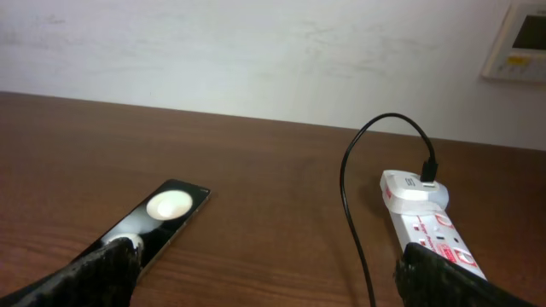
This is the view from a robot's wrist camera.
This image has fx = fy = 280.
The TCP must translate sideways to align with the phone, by 137 mm to the left.
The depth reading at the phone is 333 mm.
